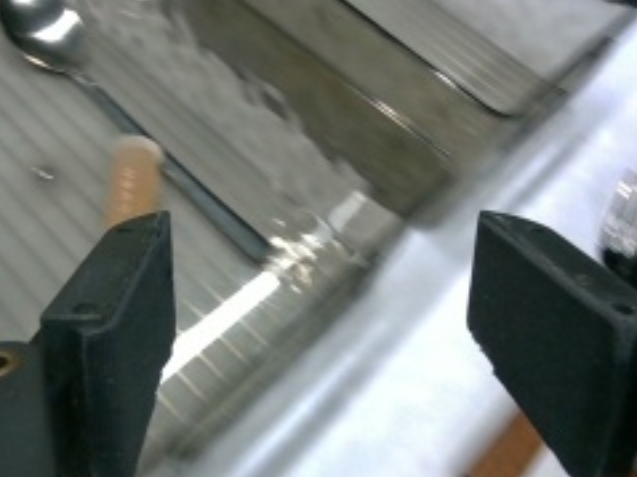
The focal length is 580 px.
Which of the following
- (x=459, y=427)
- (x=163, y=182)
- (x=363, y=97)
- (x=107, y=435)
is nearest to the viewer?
(x=107, y=435)

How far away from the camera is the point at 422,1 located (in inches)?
14.37

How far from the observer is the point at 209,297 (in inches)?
8.82

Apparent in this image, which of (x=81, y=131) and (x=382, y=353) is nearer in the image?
(x=382, y=353)

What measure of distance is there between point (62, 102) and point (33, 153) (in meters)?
0.03

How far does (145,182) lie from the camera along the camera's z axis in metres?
0.22

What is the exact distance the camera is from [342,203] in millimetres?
238

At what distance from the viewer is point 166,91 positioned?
27.6cm

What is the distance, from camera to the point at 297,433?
0.21 meters

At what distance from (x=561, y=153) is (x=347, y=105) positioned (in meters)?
0.17

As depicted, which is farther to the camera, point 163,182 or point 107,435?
point 163,182

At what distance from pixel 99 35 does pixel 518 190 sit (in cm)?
22.7

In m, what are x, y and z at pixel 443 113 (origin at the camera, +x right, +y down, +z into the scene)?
(0.047, -0.047, 0.219)

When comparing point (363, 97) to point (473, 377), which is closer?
point (363, 97)

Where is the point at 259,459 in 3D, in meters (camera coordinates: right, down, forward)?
(-0.020, 0.075, 0.199)

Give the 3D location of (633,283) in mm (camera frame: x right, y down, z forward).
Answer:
(140, 20, 269)

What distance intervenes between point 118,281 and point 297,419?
0.487ft

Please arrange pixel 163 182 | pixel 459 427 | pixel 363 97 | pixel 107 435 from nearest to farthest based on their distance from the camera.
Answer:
pixel 107 435
pixel 363 97
pixel 459 427
pixel 163 182

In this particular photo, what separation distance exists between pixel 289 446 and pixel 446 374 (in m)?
0.07

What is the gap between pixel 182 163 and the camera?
25.5 centimetres

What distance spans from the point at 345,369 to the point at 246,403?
0.04m

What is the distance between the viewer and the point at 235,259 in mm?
235

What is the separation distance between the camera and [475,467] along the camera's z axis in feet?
0.67
